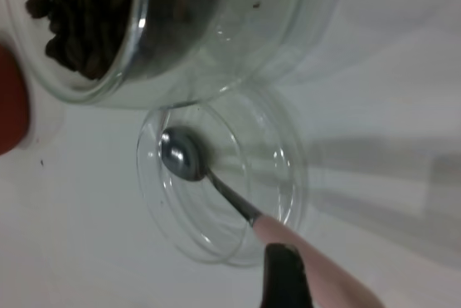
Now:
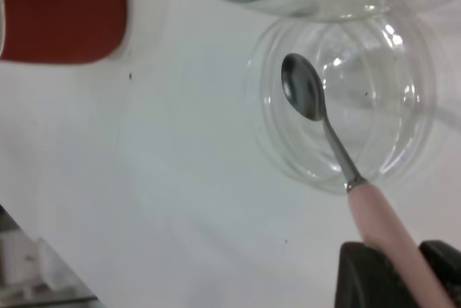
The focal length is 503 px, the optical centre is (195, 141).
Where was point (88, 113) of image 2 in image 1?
[9, 204]
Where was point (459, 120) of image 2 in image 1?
[325, 179]
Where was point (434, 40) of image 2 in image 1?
[288, 107]
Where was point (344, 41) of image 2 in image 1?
[218, 114]
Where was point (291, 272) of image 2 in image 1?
out of view
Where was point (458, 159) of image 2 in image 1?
[332, 216]
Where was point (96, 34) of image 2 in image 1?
out of view
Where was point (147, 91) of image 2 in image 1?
[59, 177]
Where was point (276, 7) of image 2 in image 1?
[156, 88]
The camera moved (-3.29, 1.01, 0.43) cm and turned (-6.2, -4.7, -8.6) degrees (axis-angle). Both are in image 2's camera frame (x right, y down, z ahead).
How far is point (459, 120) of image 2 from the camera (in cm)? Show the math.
Match in image 1: (325, 179)
Lens distortion: small
With the camera's turn undone = (325, 179) rotated by (6.2, 4.7, 8.6) degrees = (366, 147)
Disparity in x = 366 - 459 = -93 px
Pixels from centre = 366 - 195 = 171 px
Depth = (focal length * move right - pixels from centre * move ahead) / disparity = (503 * (-3.29) - 171 * 0.43) / (-93) = (-1654.87 - 73.53) / (-93) = -1728.4 / (-93) = 18.6 cm
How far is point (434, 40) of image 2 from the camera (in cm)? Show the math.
Match in image 1: (288, 107)
Lens distortion: small
With the camera's turn undone = (288, 107) rotated by (6.2, 4.7, 8.6) degrees = (341, 69)
Disparity in x = 341 - 434 = -93 px
Pixels from centre = 341 - 195 = 146 px
Depth = (focal length * move right - pixels from centre * move ahead) / disparity = (503 * (-3.29) - 146 * 0.43) / (-93) = (-1654.87 - 62.78) / (-93) = -1717.65 / (-93) = 18.5 cm
